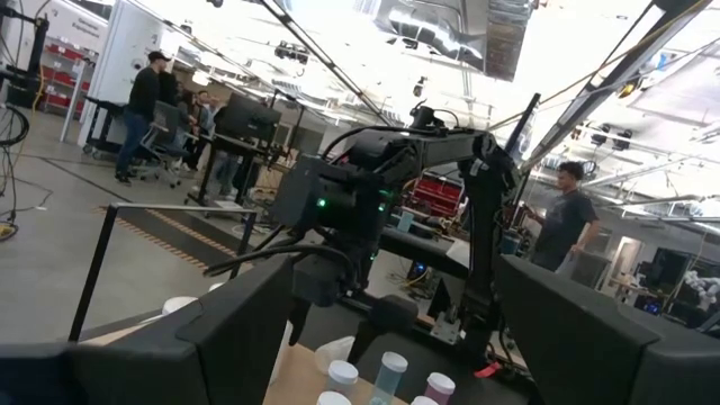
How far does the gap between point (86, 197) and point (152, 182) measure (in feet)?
2.943

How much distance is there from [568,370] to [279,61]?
15.860 feet

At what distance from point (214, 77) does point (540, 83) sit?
3.702 m

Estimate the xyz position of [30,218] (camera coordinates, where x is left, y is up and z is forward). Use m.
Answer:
(2.009, -0.079, 2.178)

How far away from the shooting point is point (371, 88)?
4.367 m

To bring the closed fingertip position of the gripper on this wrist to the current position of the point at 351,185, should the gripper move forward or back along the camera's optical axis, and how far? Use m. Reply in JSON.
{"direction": "forward", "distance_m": 0.265}

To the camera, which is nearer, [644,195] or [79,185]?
[79,185]

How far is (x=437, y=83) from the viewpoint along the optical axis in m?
4.155

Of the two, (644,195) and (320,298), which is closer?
(320,298)

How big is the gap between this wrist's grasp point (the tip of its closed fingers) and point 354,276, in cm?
29.2

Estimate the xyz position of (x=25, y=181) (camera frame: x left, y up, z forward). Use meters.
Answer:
(2.507, 0.179, 2.673)

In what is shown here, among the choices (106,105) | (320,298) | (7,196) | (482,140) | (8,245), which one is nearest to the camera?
(320,298)

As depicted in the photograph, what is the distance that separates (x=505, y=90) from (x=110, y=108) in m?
4.039

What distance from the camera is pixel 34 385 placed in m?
0.036

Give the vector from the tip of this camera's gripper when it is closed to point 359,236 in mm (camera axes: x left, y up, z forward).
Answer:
(14, -14, 280)

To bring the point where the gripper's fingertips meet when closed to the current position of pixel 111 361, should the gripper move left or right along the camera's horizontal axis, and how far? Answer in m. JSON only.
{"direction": "left", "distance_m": 0.038}

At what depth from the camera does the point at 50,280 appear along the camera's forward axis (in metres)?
1.698

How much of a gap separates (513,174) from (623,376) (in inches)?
21.37

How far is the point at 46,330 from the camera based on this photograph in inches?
55.34

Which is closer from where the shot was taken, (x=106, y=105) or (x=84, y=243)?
(x=84, y=243)

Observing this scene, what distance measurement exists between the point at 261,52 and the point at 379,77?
58.35 inches

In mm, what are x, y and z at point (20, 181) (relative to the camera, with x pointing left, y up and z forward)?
(2521, 177, 2654)

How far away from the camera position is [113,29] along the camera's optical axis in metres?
3.454

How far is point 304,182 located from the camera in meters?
0.357

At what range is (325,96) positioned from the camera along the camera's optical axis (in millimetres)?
4497

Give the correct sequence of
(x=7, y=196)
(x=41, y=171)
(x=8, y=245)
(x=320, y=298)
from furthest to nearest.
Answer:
(x=41, y=171), (x=7, y=196), (x=8, y=245), (x=320, y=298)

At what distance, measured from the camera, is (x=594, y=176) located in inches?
162.28
